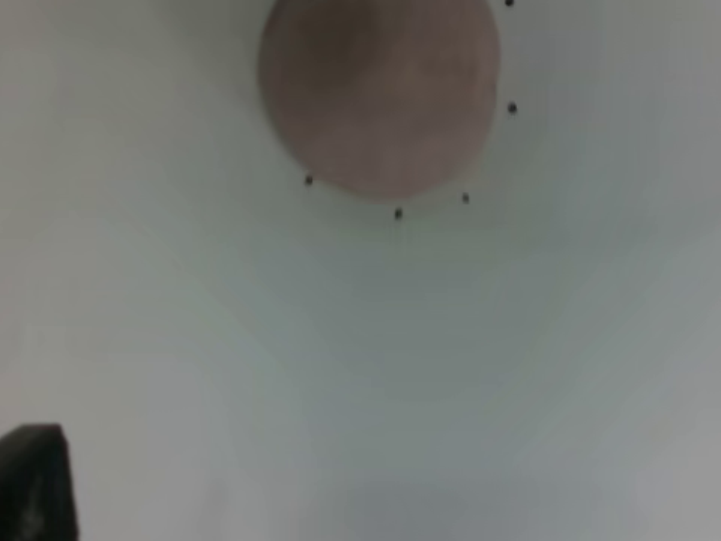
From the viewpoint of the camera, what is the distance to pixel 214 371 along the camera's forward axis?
0.981 feet

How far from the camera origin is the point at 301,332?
29.6 centimetres

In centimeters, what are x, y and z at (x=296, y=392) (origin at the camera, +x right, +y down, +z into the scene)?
(-2.1, 4.0, 29.8)

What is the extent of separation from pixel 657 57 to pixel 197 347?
17.3 cm

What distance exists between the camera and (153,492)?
0.30 m

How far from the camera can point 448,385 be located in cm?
29.4

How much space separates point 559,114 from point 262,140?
95 mm

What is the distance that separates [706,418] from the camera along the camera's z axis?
0.29 metres

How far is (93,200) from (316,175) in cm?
7.5

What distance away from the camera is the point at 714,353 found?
0.29 m

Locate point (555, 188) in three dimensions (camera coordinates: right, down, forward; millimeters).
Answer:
(62, -26, 288)

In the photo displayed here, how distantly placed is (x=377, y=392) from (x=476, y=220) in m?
0.06

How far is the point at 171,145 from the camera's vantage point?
29.5cm

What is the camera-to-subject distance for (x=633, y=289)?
0.947 ft

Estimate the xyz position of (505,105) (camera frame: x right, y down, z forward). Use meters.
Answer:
(0.046, -0.052, 0.288)

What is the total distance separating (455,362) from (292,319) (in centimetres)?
5.5

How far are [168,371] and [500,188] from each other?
12.2cm

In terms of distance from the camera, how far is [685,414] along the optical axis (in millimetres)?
290
